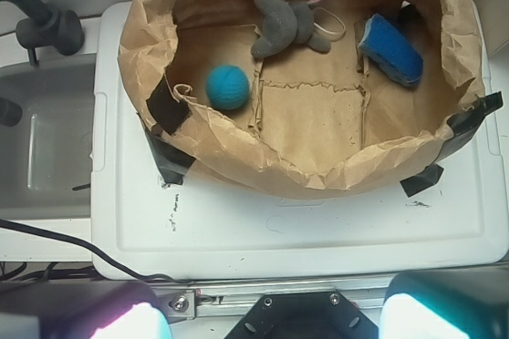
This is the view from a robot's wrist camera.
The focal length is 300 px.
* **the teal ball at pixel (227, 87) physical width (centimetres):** 4.2
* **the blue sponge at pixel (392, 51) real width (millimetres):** 33
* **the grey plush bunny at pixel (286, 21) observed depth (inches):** 10.6
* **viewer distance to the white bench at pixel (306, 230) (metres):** 0.290
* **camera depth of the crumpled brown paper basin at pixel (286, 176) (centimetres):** 16.7
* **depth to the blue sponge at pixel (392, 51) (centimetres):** 27.0
